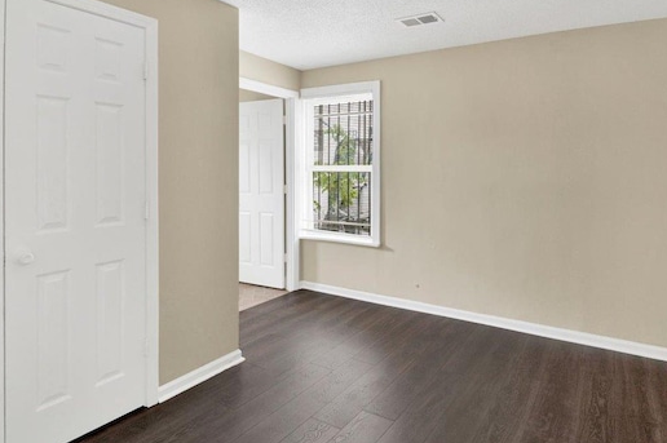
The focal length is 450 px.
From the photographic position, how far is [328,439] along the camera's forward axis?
2.27m

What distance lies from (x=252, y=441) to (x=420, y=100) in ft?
10.7

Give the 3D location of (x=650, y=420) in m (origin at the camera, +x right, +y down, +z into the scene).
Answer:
(1.76, 1.10, 2.35)

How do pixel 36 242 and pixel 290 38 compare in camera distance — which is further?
pixel 290 38

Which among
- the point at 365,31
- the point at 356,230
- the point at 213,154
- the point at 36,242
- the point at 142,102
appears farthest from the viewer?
the point at 356,230

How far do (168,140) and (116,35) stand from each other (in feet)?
1.94

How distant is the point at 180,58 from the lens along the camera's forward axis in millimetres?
2820

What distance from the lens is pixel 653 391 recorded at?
267cm

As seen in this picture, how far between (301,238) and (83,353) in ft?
9.98

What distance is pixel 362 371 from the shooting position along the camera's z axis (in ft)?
10.1

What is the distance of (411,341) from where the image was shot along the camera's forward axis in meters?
3.60

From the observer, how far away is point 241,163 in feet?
18.0

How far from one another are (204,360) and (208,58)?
6.50 feet

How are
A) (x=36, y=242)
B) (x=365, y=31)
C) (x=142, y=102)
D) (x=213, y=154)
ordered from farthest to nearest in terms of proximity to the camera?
(x=365, y=31) → (x=213, y=154) → (x=142, y=102) → (x=36, y=242)

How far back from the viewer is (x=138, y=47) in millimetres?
2584

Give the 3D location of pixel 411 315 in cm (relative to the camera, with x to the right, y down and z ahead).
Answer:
(76, 91, 426)

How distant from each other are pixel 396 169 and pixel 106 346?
2.98 meters

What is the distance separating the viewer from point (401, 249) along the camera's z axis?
4504mm

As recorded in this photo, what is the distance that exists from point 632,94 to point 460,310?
224 centimetres

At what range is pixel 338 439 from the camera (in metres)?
2.27

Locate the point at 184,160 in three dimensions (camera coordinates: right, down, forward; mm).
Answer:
(-916, -373, 2866)

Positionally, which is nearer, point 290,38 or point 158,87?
point 158,87

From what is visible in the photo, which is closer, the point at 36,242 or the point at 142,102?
the point at 36,242
